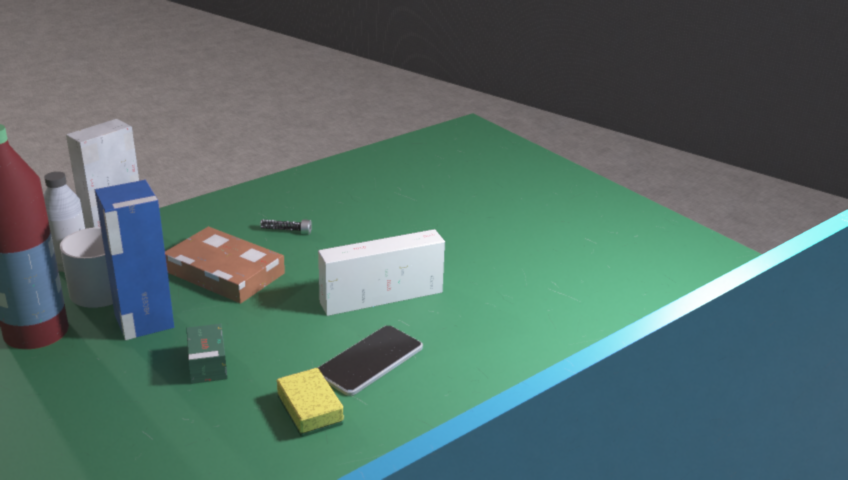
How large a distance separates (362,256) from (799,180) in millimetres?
2368

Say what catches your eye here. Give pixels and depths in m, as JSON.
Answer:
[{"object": "bolt", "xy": [288, 225], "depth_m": 1.605}, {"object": "box", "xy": [224, 264], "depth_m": 1.461}]

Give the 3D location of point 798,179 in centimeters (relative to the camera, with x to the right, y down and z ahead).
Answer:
(128.6, -20.8, 329.6)

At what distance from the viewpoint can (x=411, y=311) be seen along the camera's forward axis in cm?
142.6

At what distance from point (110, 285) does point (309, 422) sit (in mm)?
391

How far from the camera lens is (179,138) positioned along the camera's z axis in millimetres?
3486

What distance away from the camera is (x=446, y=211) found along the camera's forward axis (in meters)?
1.70

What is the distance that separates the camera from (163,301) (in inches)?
52.94

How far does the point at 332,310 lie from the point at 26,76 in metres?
3.07

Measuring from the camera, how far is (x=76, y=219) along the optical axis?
4.802ft

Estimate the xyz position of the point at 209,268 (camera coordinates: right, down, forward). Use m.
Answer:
(-0.324, 0.043, 1.450)

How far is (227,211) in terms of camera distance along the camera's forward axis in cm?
167.3

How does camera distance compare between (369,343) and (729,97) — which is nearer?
(369,343)

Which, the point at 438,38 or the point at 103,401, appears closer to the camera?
the point at 103,401

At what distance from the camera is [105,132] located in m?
1.51

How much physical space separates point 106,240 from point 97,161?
26.5cm

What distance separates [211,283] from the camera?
1.45 meters

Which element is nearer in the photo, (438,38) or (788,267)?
(788,267)
